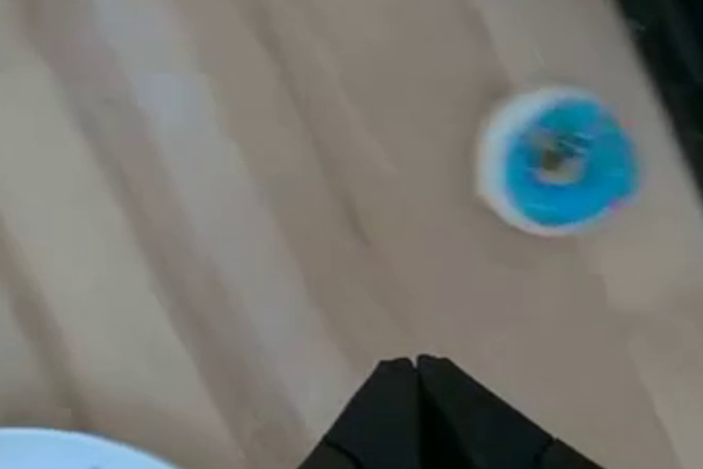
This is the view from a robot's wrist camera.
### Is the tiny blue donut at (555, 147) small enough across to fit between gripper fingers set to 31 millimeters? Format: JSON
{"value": false}

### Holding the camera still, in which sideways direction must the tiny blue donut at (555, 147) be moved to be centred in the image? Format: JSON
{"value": "left"}

